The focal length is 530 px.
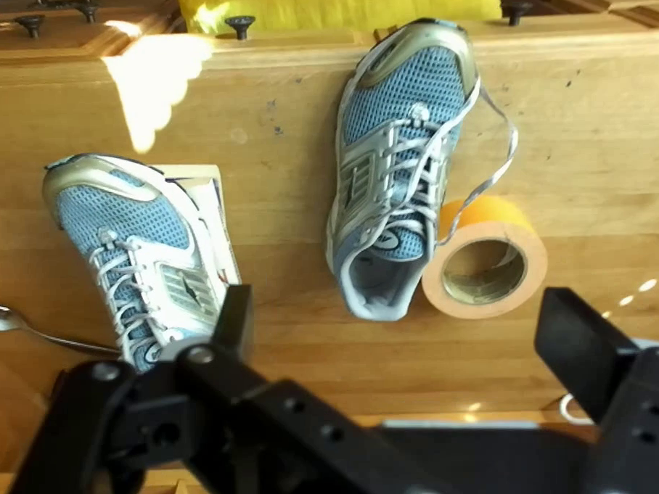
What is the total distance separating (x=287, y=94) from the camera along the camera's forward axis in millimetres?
466

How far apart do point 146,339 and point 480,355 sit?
403 mm

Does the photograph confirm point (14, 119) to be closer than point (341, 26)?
Yes

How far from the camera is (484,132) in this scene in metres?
0.491

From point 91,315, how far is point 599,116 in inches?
22.08

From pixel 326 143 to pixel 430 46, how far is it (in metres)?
0.134

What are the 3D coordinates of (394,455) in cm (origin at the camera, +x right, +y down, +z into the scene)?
(0.9, 3.0, 7.7)

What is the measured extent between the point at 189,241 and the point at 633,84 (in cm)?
40.2

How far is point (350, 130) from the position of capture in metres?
0.443

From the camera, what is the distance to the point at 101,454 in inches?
3.31

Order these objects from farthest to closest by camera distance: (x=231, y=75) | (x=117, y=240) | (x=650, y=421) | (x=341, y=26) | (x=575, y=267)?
(x=341, y=26) → (x=575, y=267) → (x=231, y=75) → (x=117, y=240) → (x=650, y=421)

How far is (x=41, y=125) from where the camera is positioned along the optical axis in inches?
18.62

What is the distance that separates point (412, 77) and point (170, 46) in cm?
23.9

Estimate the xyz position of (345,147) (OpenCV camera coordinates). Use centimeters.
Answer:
(1.3, -8.4, 45.1)

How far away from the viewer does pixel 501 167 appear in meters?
0.512

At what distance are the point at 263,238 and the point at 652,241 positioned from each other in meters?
0.396

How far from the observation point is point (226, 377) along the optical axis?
0.105 m

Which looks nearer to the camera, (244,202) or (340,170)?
(340,170)

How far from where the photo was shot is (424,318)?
2.033 ft

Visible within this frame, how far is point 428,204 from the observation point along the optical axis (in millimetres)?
423

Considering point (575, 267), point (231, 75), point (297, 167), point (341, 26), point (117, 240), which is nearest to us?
point (117, 240)

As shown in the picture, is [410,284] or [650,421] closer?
[650,421]

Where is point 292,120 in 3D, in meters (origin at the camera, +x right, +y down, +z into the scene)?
(-0.034, -0.115, 0.480)
